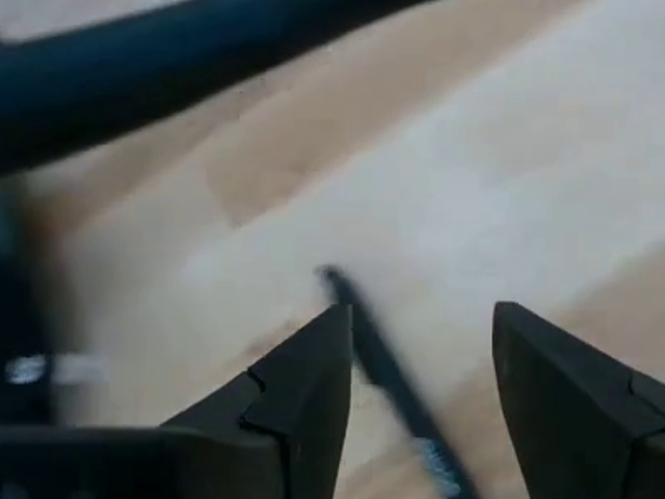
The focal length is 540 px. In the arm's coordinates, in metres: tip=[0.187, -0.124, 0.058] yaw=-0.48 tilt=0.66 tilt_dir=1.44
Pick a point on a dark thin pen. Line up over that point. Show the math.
Dark thin pen: pixel (398, 398)
Spot straight below the gripper: (464, 351)
Offset right in the picture ≈ -0.023 m
Offset up in the picture ≈ -0.016 m
Picture right, in the arm's axes = (cos(yaw), sin(yaw)) = (cos(-0.48), sin(-0.48)) = (0.887, -0.462)
Picture up, in the arm's axes = (-sin(yaw), cos(yaw)) = (0.462, 0.887)
Move = offset right · picture right + offset up · picture up = -0.023 · (0.887, -0.462) + (-0.016) · (0.462, 0.887) = (-0.028, -0.004) m
New position = tip + move = (0.187, -0.124) + (-0.028, -0.004) = (0.159, -0.128) m
Distance to move = √((-0.028)² + (-0.004)²) = 0.028 m
Lined up already (within 0.02 m)? 0.028 ≥ 0.02, so no
